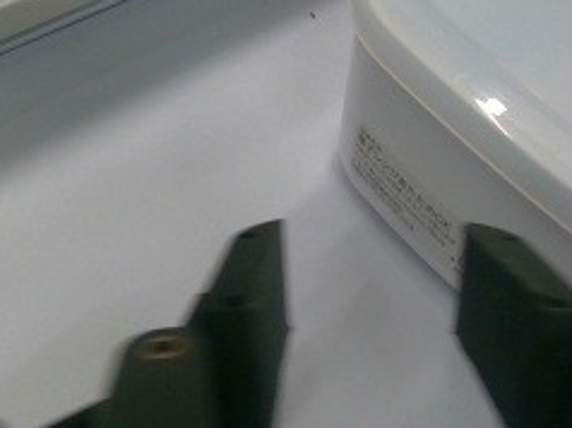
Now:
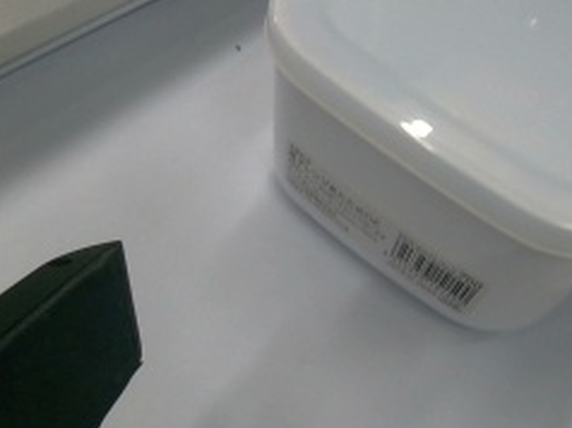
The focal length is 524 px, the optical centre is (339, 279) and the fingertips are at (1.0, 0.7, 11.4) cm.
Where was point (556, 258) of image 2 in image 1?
out of view
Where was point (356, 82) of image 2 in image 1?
[450, 67]
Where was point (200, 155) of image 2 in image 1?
[260, 128]
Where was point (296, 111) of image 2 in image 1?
[373, 92]
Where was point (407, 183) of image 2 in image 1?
[492, 188]
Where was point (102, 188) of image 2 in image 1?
[155, 155]
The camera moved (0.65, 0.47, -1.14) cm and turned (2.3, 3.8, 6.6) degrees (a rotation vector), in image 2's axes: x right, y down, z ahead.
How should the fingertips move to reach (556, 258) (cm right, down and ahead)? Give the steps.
Match in image 1: out of view, so can't triangulate
Estimated depth ≈ 11.8 cm
Right of the camera = (x − centre x) × depth / focal length = (556 − 339) × 11.8 / 524 = 4.9 cm
Down from the camera = (y − centre y) × depth / focal length = (258 − 279) × 11.8 / 524 = -0.5 cm
Offset = (right, down, depth) − fingertips = (4.9, -0.5, 11.8) − (1.0, 0.7, 11.4) = (3.9, -1.2, 0.4) cm
Is that point where the fingertips would close? maybe
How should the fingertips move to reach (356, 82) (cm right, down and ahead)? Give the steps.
Match in image 1: (450, 67)
Lens distortion: small
Without the rotation = (450, 67) rotated by (-2.3, -3.8, -6.6) degrees = (390, 84)
Disparity in x = 390 − 356 = 34 px
Pixels from centre = 390 − 339 = 51 px
Depth = (focal length × move right − pixels from centre × move ahead) / disparity = (524 × 0.65 − 51 × (-1.14)) / 34 = (340.6 − (-58.14)) / 34 = 398.74 / 34 = 11.7 cm
Right of the camera = (x − centre x) × depth / focal length = (356 − 339) × 11.7 / 524 = 0.4 cm
Down from the camera = (y − centre y) × depth / focal length = (82 − 279) × 11.7 / 524 = -4.4 cm
Offset = (right, down, depth) − fingertips = (0.4, -4.4, 11.7) − (1.0, 0.7, 11.4) = (-0.6, -5.1, 0.3) cm
Is that point where the fingertips would close? no
